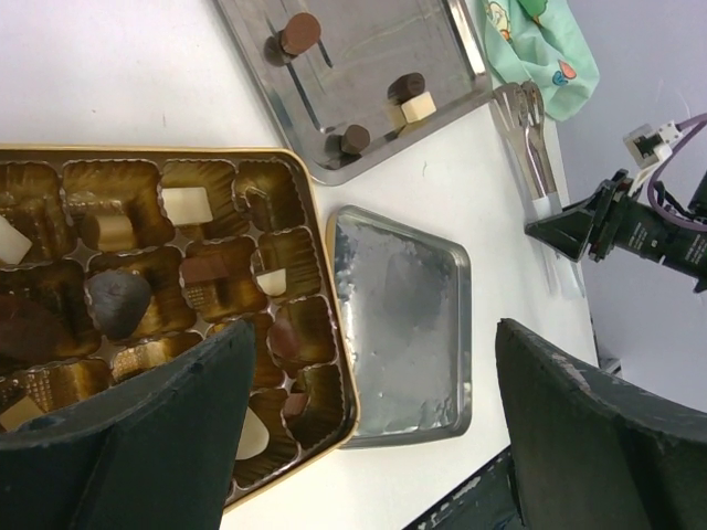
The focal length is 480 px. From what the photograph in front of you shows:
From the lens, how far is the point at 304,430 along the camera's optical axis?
288 mm

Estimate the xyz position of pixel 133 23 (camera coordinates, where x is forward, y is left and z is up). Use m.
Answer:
(0.292, 0.132, 0.145)

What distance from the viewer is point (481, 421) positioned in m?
0.48

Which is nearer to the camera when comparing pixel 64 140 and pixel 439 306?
pixel 64 140

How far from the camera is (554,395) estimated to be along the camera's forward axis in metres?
0.09

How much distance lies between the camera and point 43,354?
0.706ft

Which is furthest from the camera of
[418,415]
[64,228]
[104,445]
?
[418,415]

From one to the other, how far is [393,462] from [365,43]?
0.37m

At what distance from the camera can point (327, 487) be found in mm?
342

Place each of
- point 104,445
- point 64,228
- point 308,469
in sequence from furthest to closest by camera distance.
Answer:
point 308,469, point 64,228, point 104,445

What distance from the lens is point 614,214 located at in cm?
50.9

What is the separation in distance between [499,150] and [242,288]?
43.1 centimetres

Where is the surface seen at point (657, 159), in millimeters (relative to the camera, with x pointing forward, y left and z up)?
(482, -321, 111)

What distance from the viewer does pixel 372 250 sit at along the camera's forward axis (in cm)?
40.4

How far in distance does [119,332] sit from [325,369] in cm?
12.0

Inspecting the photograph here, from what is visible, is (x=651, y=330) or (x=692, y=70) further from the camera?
(x=651, y=330)

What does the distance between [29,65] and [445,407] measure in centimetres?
39.6

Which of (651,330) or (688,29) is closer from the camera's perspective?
(688,29)

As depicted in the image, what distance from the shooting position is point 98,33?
277mm

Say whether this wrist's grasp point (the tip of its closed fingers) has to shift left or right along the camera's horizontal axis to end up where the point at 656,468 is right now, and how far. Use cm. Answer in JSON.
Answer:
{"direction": "right", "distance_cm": 3.3}

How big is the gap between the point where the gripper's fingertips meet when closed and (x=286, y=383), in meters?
0.14

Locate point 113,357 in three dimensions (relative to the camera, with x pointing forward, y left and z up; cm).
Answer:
(22.3, 10.9, -4.2)

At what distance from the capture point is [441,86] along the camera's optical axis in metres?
0.51

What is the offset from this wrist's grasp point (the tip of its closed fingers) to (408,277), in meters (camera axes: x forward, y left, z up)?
(0.282, -0.043, 0.008)

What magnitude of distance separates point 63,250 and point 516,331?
20.0cm

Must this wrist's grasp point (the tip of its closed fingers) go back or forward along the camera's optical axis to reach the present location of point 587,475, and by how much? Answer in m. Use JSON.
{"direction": "back", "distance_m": 0.069}
